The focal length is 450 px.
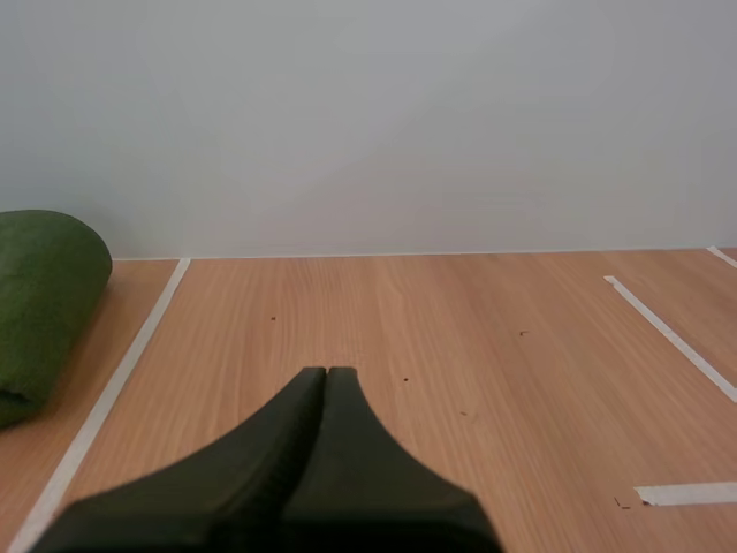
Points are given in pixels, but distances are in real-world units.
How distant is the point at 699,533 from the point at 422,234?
1.114ft

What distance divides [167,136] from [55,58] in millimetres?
103

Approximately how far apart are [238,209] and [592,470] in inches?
15.06

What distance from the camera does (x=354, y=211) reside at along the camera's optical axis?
0.475 meters

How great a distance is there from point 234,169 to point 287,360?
20.9 cm

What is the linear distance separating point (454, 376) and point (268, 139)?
0.915ft

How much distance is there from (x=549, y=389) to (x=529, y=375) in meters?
0.018

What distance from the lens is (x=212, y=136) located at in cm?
42.4

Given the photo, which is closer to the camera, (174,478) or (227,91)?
(174,478)

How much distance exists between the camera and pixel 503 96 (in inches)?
16.84

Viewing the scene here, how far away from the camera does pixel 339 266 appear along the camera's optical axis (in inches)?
18.67

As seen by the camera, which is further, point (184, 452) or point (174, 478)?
point (184, 452)

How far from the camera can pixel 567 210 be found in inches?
19.48

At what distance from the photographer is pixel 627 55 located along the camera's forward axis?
41.9 centimetres

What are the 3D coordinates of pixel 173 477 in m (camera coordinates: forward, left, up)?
(0.062, 0.028, -0.028)

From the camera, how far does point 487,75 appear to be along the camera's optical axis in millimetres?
417

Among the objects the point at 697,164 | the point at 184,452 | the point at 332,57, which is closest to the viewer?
the point at 184,452

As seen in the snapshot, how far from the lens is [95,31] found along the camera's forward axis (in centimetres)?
37.2

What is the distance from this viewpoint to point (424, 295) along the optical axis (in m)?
0.426

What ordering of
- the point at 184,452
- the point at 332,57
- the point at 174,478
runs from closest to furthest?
the point at 174,478 < the point at 184,452 < the point at 332,57

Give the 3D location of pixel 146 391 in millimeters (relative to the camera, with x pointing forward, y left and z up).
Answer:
(312, 161, -83)

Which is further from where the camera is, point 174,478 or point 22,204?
point 22,204

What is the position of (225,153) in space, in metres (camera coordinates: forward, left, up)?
(0.433, 0.147, 0.116)
